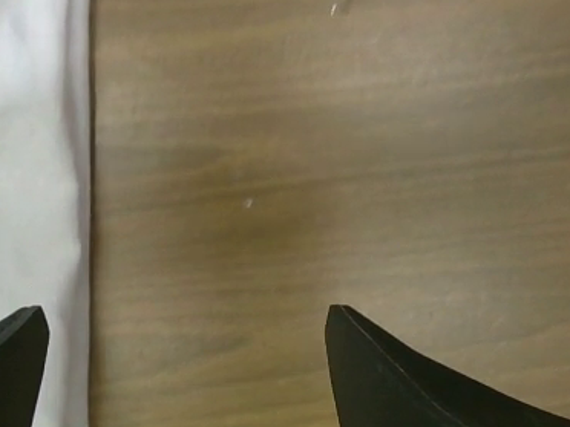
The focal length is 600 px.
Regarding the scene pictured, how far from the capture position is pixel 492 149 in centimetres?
22.3

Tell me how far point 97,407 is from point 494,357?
0.513 feet

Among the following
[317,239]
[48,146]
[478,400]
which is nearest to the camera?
[478,400]

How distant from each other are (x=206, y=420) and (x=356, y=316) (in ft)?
0.405

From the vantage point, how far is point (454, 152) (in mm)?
223

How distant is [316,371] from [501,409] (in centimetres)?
15.3

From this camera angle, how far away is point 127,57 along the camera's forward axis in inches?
8.26

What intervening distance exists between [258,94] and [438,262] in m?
0.090

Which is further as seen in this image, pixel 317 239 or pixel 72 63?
pixel 317 239

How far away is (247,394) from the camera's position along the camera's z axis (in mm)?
235

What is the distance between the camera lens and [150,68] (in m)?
0.211

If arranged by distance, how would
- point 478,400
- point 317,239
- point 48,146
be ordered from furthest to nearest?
1. point 317,239
2. point 48,146
3. point 478,400

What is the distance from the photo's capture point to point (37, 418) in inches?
7.87

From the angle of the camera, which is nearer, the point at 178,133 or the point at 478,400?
the point at 478,400

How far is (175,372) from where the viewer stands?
0.232 meters

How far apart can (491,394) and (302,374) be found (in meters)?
0.147

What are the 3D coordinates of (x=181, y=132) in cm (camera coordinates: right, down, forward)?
(-3.8, -2.9, 21.6)

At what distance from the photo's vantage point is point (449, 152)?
0.730 ft

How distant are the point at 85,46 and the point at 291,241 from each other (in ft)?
0.331

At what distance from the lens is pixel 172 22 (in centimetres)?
20.9

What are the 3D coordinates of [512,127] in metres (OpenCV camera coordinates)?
(0.078, -0.030, 0.222)

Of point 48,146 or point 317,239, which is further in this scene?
point 317,239

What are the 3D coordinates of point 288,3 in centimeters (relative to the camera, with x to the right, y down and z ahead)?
(0.1, -7.2, 21.0)
